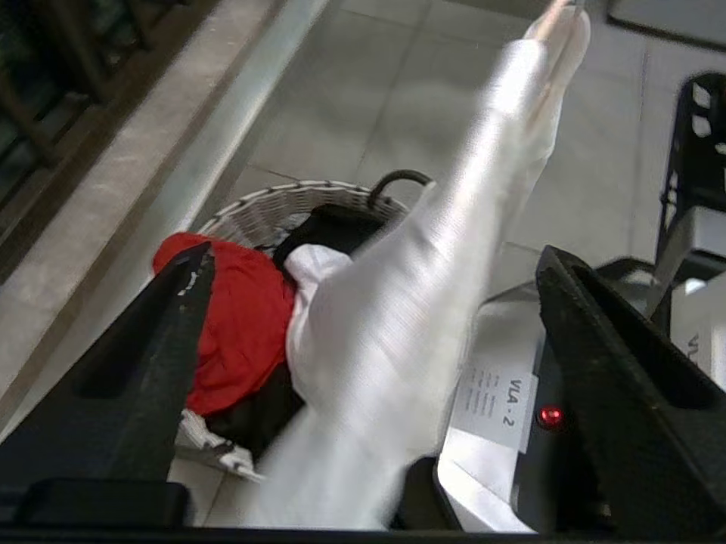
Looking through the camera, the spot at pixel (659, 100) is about 126 centimeters away.
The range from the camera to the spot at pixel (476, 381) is 65 centimeters.
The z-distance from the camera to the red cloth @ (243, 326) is 53 centimeters.
